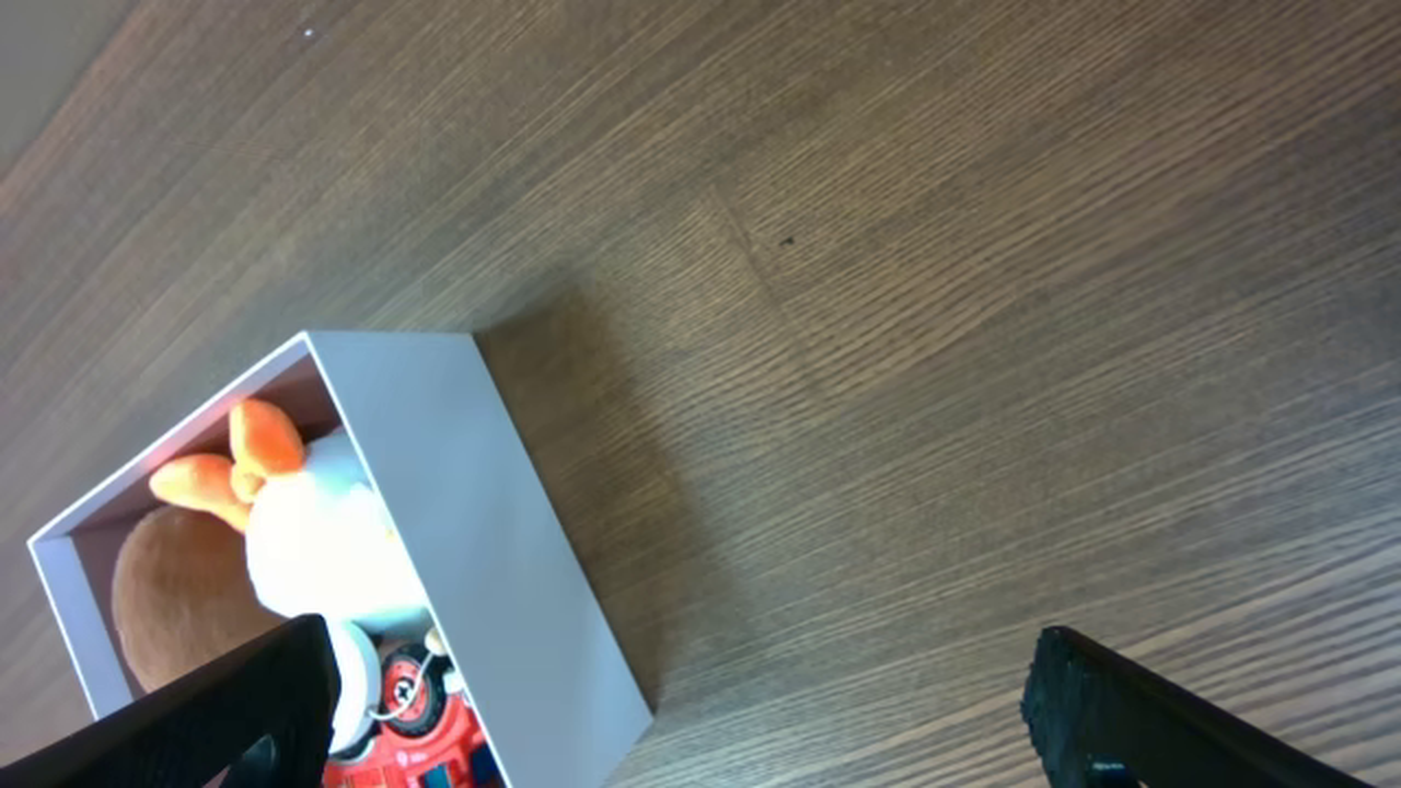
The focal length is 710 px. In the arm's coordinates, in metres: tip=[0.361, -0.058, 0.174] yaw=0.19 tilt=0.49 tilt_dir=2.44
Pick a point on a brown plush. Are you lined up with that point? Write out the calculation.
Brown plush: at (187, 611)
Going straight down, the gripper lands at: (852, 458)
Error right in the image ≈ -0.257 m
Error up in the image ≈ -0.068 m
Image right, in the arm's axes = (cos(yaw), sin(yaw)) = (cos(0.19), sin(0.19)) = (0.982, 0.189)
Image up, in the arm's axes = (-sin(yaw), cos(yaw)) = (-0.189, 0.982)
Move = error right · image right + error up · image up = -0.257 · (0.982, 0.189) + (-0.068) · (-0.189, 0.982) = (-0.240, -0.115) m
Goal = tip + move = (0.361, -0.058) + (-0.240, -0.115) = (0.121, -0.173) m
Distance to move = √((-0.240)² + (-0.115)²) = 0.266 m
Lined up (within 0.02 m)? 0.266 ≥ 0.02, so no
